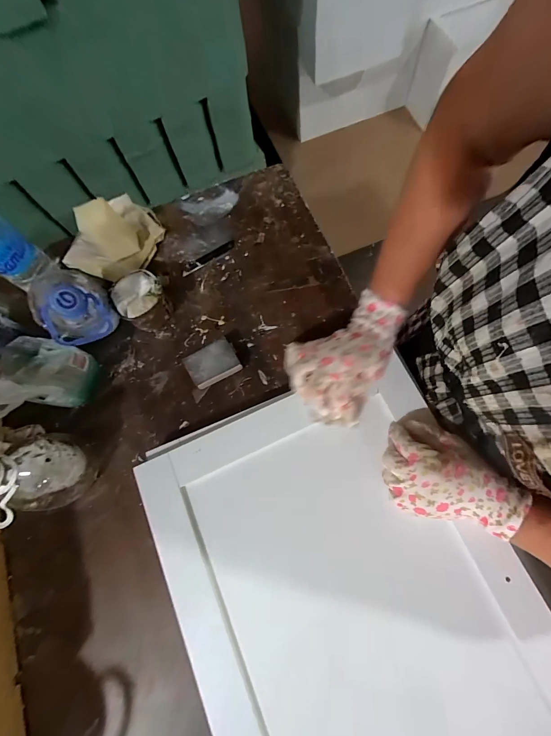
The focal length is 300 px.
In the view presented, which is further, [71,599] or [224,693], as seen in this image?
[71,599]

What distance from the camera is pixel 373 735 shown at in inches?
11.70

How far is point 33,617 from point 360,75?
1702 mm

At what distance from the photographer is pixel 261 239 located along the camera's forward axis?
500 millimetres

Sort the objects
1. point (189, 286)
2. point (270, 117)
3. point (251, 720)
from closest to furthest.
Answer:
point (251, 720) → point (189, 286) → point (270, 117)

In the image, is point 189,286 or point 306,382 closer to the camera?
point 306,382

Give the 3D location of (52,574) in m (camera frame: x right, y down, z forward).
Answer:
(-0.265, 0.246, 0.363)

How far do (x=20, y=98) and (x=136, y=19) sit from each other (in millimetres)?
328

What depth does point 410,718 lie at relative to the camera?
302mm

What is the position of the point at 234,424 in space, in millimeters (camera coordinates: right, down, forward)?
(-49, 70, 367)

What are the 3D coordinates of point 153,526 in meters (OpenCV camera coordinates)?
(-0.138, 0.183, 0.345)

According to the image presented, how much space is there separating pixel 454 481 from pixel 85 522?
435 millimetres

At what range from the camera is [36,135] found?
2.789 ft

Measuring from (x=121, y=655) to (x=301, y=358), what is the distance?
1.302 ft

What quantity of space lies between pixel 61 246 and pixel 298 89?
121.2 centimetres

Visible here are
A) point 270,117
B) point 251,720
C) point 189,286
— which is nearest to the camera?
point 251,720

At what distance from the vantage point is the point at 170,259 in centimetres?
50.1

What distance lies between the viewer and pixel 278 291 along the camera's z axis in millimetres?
469

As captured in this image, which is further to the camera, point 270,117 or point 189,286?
point 270,117

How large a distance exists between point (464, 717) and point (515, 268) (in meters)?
0.442

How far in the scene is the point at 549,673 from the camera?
27.5 cm

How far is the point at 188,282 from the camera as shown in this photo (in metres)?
0.485

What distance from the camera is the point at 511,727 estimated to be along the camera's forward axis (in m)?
0.278
